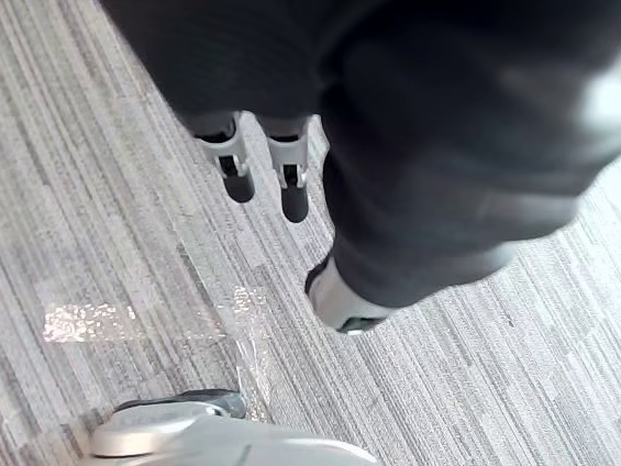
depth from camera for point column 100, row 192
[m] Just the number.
0.57

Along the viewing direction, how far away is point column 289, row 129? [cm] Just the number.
12

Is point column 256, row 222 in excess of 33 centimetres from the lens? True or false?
true

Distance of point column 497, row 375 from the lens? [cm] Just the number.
75

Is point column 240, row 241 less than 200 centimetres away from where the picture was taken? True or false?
true

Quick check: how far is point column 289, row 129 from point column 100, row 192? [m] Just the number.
0.56

